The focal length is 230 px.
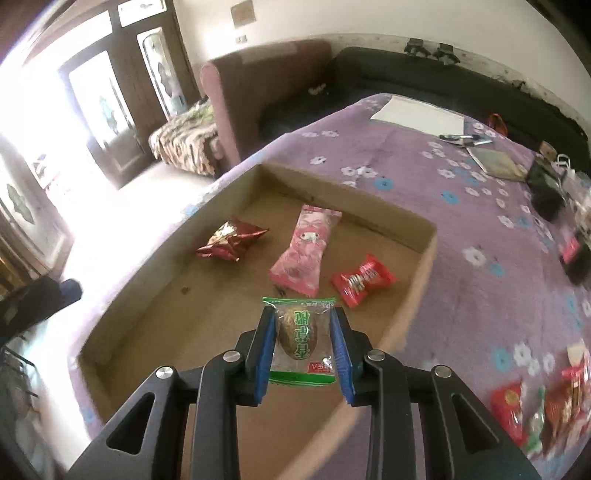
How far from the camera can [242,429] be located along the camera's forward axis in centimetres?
12.1

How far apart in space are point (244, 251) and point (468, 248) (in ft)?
0.716

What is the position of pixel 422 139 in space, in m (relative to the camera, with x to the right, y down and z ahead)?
(0.208, -0.197, 0.315)

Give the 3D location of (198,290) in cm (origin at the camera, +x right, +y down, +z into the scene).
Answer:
(-9.4, 3.3, 19.2)

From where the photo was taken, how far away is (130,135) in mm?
1861

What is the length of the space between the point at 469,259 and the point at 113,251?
2.050m

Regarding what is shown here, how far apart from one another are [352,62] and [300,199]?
4.731ft

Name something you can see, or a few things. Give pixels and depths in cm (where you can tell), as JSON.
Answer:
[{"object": "dark red foil bag", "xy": [231, 240], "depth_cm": 18.9}, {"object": "purple flowered cloth", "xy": [462, 207], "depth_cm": 21.6}, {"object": "clear green-edged packet", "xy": [301, 338]}, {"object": "small red packet", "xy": [364, 279], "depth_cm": 16.6}, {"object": "pink wrapper", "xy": [305, 251], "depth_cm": 18.6}, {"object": "cardboard tray", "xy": [425, 259]}]

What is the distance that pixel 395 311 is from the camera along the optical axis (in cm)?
16.0

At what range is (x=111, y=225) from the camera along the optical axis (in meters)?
1.589

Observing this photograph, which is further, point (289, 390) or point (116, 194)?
point (116, 194)

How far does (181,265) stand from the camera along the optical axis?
0.209 metres

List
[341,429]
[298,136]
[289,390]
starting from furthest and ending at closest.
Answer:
[298,136] → [289,390] → [341,429]

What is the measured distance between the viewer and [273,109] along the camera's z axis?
109.3 centimetres

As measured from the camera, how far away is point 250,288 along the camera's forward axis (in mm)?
187

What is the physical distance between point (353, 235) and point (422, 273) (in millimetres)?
77

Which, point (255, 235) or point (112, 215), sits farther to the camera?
point (112, 215)

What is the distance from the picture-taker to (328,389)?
134 mm
